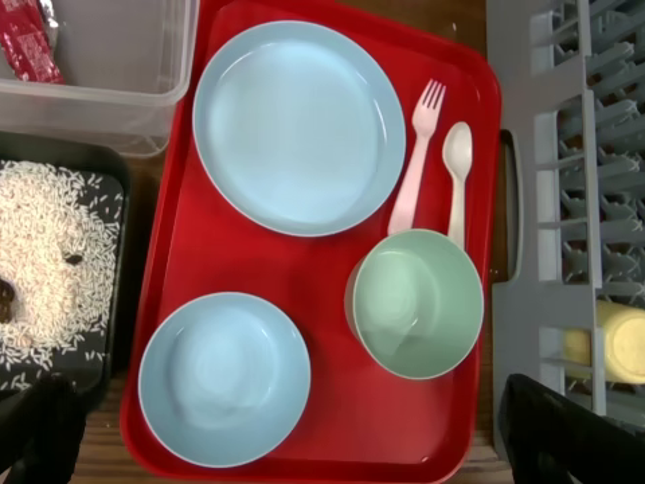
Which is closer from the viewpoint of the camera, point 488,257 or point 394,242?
point 394,242

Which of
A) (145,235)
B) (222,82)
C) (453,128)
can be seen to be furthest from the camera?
(453,128)

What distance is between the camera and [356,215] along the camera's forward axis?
0.378m

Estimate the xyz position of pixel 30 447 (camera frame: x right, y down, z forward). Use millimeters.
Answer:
(-53, 37, 75)

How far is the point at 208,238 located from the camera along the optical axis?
0.349m

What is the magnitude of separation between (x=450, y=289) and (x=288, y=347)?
15.6 cm

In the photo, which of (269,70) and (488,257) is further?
(488,257)

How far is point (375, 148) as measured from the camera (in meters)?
0.403

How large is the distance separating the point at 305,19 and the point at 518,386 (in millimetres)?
388

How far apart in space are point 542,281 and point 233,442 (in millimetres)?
288

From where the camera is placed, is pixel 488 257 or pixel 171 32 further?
pixel 488 257

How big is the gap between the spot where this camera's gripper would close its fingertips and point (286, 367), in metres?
0.254

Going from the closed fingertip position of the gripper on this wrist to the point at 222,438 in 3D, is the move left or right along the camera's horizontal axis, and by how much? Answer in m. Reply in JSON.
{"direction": "left", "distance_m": 0.067}

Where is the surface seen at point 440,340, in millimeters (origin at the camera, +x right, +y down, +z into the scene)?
(102, 86, 387)

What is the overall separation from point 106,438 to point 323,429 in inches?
6.64

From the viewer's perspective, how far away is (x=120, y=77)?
33.7 cm

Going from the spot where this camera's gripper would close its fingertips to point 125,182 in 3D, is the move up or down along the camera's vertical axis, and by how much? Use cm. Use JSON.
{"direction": "up", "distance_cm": 7.8}

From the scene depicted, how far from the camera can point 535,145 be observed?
1.339 feet

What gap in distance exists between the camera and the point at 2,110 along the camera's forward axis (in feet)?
0.816

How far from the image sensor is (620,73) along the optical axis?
42.7 cm

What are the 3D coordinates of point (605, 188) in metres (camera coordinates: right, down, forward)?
(0.287, -0.054, 0.460)

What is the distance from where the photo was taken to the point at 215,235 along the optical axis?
0.351 metres

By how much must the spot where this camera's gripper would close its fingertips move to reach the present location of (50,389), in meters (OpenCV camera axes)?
(-0.045, -0.005, -0.014)

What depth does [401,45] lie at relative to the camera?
427 millimetres

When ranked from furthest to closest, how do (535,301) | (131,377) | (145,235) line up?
(535,301) > (145,235) > (131,377)

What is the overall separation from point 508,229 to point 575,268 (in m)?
0.075

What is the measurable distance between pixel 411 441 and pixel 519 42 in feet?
1.281
